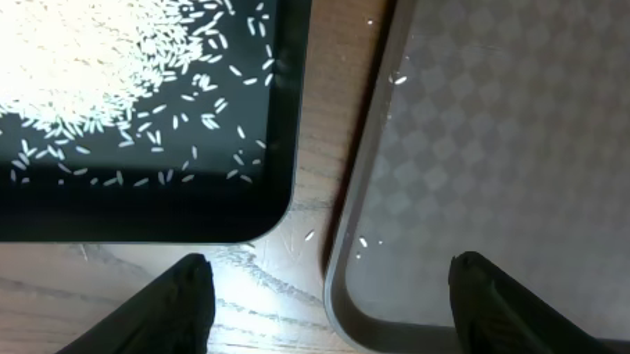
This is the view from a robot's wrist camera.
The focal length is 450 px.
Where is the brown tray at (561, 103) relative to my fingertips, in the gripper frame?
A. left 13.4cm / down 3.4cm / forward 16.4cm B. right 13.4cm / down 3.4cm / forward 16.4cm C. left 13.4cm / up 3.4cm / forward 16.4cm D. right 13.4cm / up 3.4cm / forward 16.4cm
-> B
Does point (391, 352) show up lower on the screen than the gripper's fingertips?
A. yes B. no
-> A
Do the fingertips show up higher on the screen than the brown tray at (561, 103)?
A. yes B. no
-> B
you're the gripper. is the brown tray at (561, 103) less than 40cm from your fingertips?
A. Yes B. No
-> A
